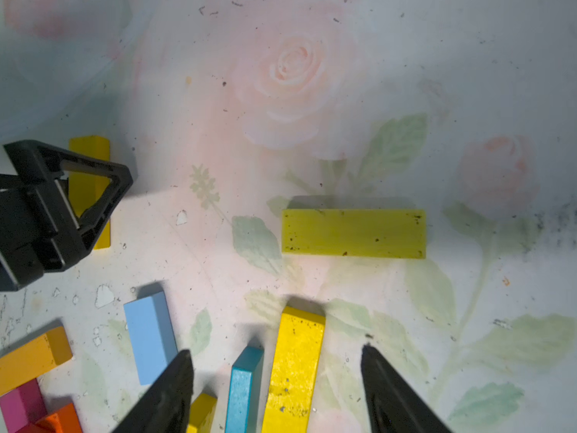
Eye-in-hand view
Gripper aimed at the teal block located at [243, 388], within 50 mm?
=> no
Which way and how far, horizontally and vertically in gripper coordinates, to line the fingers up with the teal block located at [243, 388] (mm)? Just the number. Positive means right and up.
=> -17, -86
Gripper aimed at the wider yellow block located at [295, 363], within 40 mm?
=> no
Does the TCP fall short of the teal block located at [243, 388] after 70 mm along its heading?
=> no
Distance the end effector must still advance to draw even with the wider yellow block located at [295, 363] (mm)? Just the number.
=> 50
